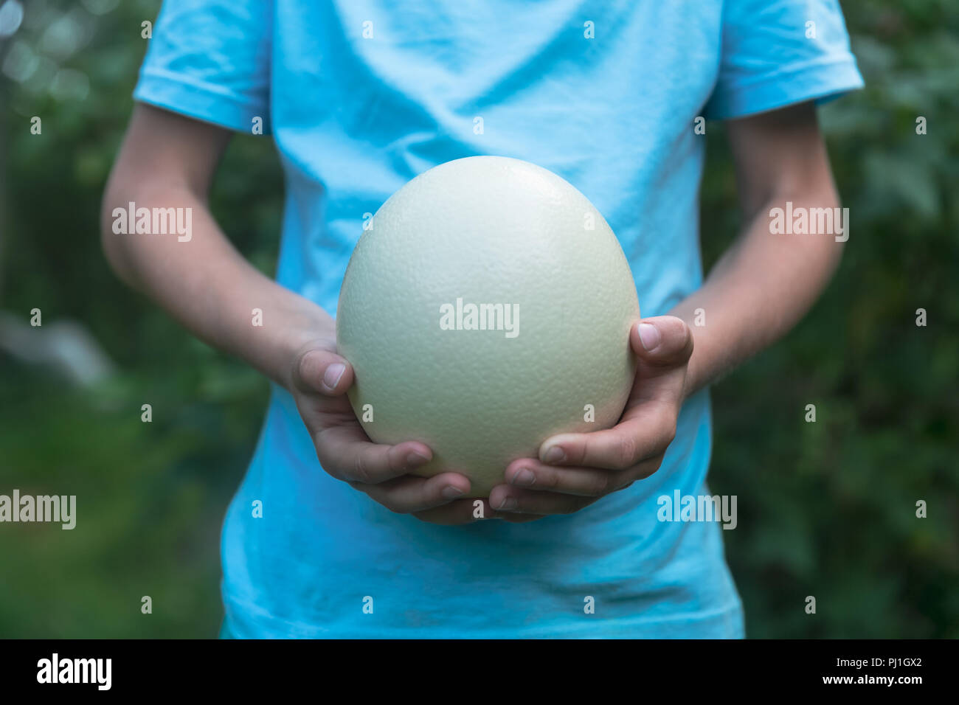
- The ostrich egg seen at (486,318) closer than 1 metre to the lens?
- Yes.
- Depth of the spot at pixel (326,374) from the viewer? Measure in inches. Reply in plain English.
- From the lens, the spot at pixel (326,374) is about 24.7 inches away.
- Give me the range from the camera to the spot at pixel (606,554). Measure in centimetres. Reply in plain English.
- The spot at pixel (606,554) is at a depth of 67.4 centimetres.
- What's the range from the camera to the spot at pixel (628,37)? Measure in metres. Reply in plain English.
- The spot at pixel (628,37) sits 0.700 metres from the camera.
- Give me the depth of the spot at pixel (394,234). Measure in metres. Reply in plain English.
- From the viewpoint of this photo, the spot at pixel (394,234) is 0.636 metres away.
